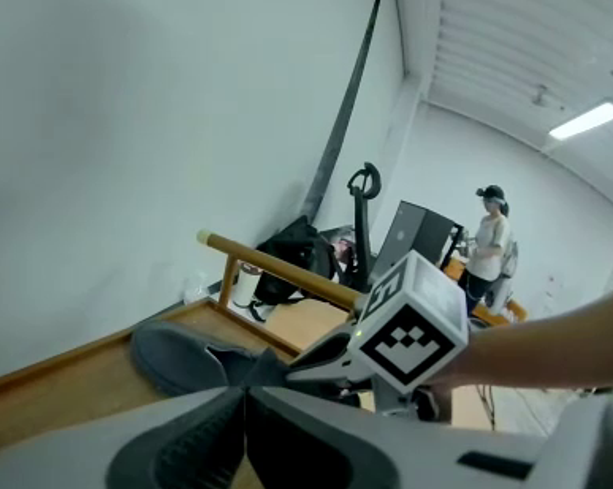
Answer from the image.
In this image, the depth of the black bag located at (293, 250) is roughly 99.5 centimetres.
The distance from the camera to the surface at (296, 407) is 8.1 centimetres.
The distance from the surface at (187, 152) to the black bag located at (293, 250) is 60.9 centimetres.
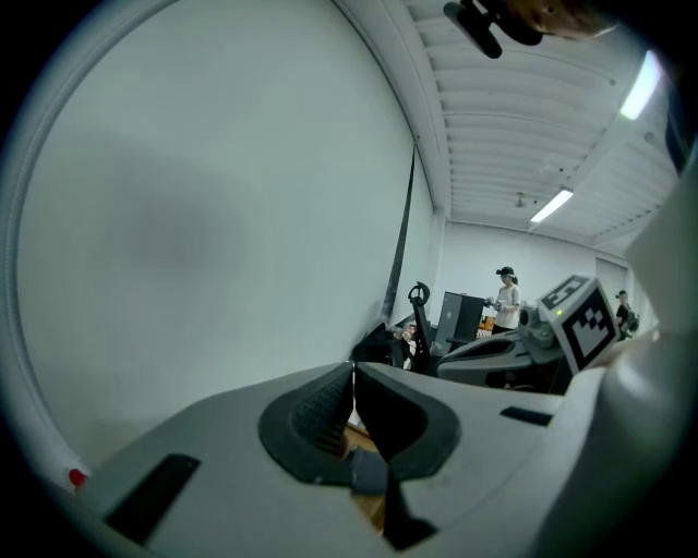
In this image, the depth of the surface at (466, 183) is roughly 222.1 centimetres.
The distance from the camera to the surface at (317, 227) is 56.0 centimetres.
The distance from the surface at (404, 246) to the surface at (256, 187) is 132.3 centimetres.
